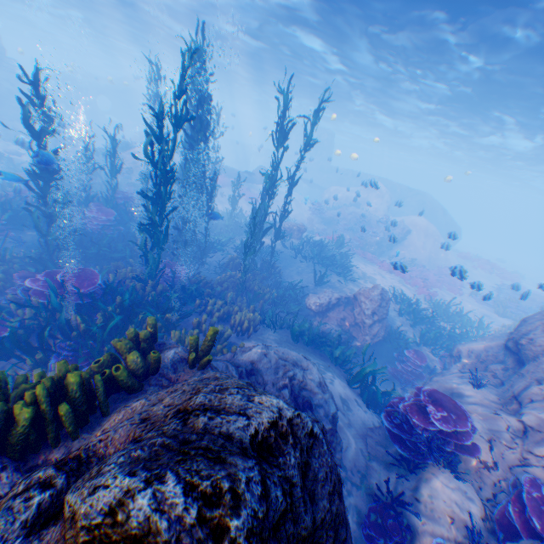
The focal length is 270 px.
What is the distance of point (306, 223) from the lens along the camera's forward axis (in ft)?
90.9

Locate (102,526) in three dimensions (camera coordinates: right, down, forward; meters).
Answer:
(-0.50, 0.76, 0.81)

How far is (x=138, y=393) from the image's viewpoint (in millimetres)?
3459

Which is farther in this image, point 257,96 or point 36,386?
point 257,96

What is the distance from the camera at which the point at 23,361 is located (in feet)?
19.0

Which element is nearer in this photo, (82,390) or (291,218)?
(82,390)

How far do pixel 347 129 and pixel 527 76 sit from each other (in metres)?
36.1

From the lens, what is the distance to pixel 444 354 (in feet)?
39.5

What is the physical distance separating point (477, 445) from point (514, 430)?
987mm

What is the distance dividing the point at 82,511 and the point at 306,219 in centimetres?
2832

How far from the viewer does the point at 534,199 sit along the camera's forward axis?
66.7m

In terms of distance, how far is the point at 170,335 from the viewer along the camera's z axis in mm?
7703

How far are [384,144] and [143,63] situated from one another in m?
43.3

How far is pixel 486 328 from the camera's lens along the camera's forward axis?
1570cm

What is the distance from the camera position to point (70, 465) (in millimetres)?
1574

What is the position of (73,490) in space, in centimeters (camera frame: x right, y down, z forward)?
(-73, 81, 100)

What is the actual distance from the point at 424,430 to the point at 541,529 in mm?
1764

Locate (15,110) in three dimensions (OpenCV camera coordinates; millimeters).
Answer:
(-24850, -15701, 26375)

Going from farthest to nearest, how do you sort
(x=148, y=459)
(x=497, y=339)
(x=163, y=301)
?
(x=497, y=339) > (x=163, y=301) > (x=148, y=459)

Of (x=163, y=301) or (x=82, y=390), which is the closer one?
(x=82, y=390)

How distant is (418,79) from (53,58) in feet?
333

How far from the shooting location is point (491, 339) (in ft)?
32.6

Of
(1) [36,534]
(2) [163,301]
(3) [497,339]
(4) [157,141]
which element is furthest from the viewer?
(3) [497,339]
